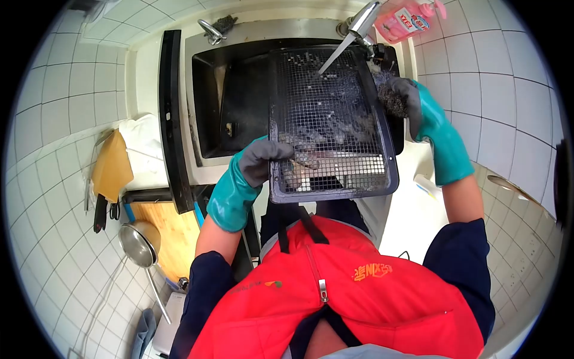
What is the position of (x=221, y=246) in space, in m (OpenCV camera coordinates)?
(-0.138, 0.125, 0.352)

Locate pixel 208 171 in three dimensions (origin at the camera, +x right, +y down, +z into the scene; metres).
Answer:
(-0.253, -0.046, 0.548)

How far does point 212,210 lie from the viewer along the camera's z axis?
372mm

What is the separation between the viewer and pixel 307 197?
0.35 m

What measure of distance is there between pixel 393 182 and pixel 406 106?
16.2cm

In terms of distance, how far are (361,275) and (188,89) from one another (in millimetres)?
615

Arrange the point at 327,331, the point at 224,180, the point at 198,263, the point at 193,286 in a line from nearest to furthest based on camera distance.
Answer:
the point at 327,331, the point at 193,286, the point at 198,263, the point at 224,180

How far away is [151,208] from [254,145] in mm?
487

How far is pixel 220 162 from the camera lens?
52.5 cm

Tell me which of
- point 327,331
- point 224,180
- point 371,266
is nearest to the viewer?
point 327,331

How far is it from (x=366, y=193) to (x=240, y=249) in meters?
0.97

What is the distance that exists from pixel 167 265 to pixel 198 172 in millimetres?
499

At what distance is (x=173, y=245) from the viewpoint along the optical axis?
2.003 ft

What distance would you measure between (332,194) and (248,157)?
18.1 centimetres

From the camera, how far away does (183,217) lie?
1.795 feet

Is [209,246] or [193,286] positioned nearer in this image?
[193,286]

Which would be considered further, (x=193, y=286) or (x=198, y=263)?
(x=198, y=263)

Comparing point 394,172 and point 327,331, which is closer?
point 327,331

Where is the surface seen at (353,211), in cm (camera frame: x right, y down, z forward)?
(26.8, 10.4, 71.4)

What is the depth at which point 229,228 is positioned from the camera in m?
0.36

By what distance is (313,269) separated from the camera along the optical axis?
0.25m

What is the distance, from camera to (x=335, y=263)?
25.1 centimetres

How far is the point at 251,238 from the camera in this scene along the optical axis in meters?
1.18
